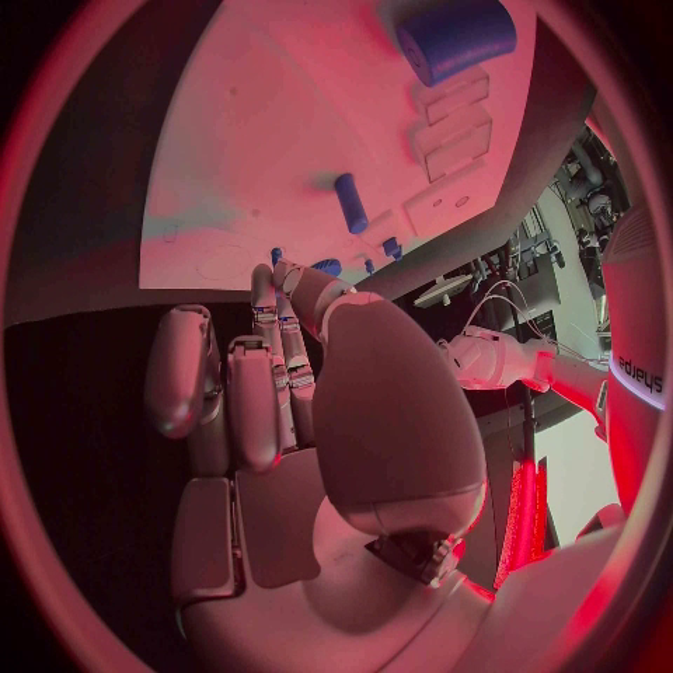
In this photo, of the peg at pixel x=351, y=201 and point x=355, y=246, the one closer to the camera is the peg at pixel x=351, y=201.
